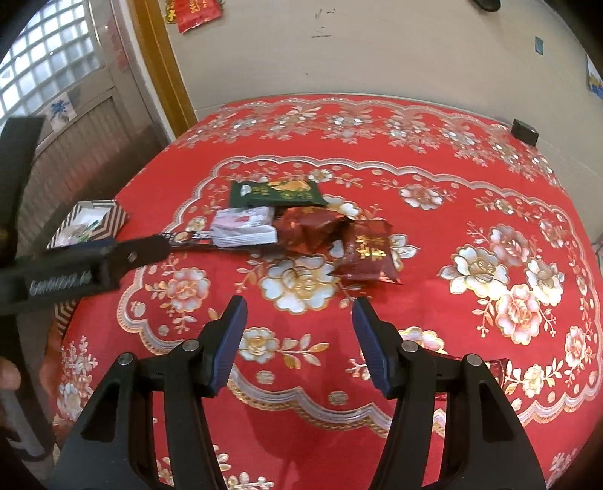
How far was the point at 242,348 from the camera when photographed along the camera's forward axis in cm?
15.5

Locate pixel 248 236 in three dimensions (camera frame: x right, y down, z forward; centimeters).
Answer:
(-4.0, -0.8, 18.1)

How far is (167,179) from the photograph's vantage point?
33.1 cm

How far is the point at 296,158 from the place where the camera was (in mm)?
293

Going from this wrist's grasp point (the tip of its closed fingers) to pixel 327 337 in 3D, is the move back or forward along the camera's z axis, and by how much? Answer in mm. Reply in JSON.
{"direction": "forward", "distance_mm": 23}

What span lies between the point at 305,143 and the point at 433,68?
0.39 metres

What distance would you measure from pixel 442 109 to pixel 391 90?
13.0 cm

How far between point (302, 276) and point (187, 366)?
0.13 metres

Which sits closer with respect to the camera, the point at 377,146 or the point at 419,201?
the point at 419,201

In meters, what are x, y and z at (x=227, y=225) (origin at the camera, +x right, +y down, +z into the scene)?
(-0.058, -0.017, 0.183)

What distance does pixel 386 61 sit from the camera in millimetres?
374

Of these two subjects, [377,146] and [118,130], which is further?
[118,130]

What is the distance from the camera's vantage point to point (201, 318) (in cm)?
17.3

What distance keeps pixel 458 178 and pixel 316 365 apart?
266mm

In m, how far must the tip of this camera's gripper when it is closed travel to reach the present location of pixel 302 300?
0.04

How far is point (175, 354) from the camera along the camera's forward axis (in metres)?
0.07

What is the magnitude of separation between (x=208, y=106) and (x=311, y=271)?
70.5 centimetres

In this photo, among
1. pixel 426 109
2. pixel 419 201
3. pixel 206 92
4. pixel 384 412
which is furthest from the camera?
pixel 206 92

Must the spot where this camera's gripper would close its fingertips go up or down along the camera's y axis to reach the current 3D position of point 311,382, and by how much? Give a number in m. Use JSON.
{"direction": "down", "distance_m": 0.053}

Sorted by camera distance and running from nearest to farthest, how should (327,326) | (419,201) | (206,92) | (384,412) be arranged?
(384,412) < (327,326) < (419,201) < (206,92)

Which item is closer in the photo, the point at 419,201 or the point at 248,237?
the point at 248,237

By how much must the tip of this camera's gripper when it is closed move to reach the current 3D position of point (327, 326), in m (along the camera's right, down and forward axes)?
(0.020, 0.020, 0.028)

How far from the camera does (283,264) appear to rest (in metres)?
0.20

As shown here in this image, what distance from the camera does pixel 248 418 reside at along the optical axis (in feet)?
0.40

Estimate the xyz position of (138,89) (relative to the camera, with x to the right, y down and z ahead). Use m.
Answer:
(-0.476, -0.468, 0.447)

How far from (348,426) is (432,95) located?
0.62m

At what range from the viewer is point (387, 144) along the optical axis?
291 millimetres
